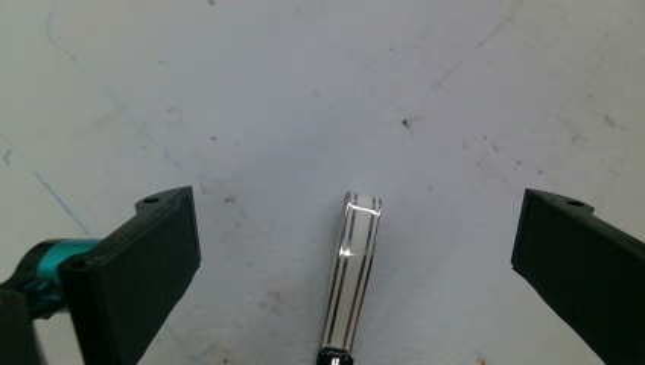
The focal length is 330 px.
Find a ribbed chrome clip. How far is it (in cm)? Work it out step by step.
Pixel: (350, 277)
Edges: (330, 277), (367, 284)
Size in pixels = √((367 − 330)² + (284 − 277)²) = 38 px
True size ≈ 1.9 cm
Distance = focal length × true size / size in pixels = 330 × 1.9 / 38 = 16.5 cm
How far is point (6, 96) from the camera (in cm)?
18.3
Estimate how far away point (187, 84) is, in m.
0.199
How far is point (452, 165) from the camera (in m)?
0.198
